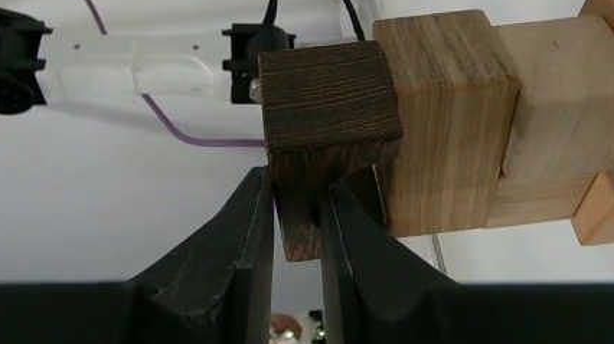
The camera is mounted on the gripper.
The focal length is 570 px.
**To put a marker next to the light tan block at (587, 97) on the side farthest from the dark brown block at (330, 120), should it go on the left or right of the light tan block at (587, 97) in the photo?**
right

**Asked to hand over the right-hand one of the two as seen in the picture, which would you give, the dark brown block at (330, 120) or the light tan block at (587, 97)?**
the light tan block

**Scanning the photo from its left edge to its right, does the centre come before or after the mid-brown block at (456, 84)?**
before

